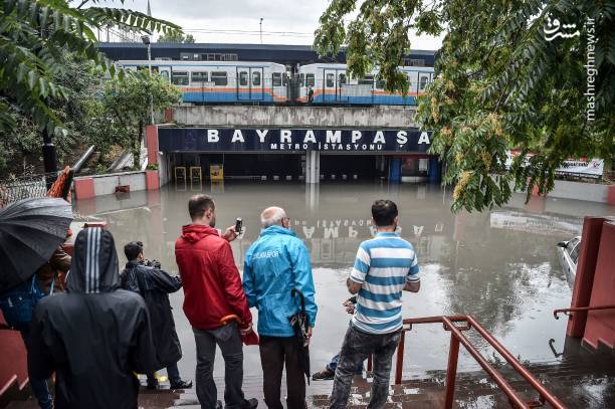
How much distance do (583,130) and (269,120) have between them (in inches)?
732

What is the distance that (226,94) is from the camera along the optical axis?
24.7 meters

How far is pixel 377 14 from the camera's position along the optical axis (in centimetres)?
683

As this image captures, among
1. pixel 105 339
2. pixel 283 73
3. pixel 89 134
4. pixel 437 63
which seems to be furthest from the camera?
pixel 283 73

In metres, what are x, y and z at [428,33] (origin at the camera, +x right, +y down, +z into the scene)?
(2.02, -2.85, 7.01)

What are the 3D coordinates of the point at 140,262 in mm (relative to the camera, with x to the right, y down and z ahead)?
(-1549, 539, 3887)

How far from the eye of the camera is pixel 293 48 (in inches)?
1401

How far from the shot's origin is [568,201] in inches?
720

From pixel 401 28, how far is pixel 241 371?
5809 millimetres

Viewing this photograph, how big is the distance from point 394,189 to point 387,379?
18.7 m

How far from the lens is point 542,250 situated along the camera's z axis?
11.2m

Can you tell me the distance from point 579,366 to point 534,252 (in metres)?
6.44

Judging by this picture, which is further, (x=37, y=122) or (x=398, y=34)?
(x=398, y=34)

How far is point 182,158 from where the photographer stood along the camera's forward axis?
78.6 feet

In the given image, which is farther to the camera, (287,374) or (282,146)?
(282,146)

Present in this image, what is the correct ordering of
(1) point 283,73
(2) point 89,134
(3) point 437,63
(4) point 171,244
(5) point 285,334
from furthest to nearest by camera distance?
1. (1) point 283,73
2. (2) point 89,134
3. (4) point 171,244
4. (3) point 437,63
5. (5) point 285,334

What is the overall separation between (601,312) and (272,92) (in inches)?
850

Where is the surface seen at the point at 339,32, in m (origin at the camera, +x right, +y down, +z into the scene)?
(0.53, -2.89, 7.05)

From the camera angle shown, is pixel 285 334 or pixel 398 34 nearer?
pixel 285 334

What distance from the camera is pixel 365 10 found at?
23.2ft

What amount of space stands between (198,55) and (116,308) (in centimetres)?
3580

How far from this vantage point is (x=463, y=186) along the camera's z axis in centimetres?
383

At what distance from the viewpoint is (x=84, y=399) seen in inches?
90.1
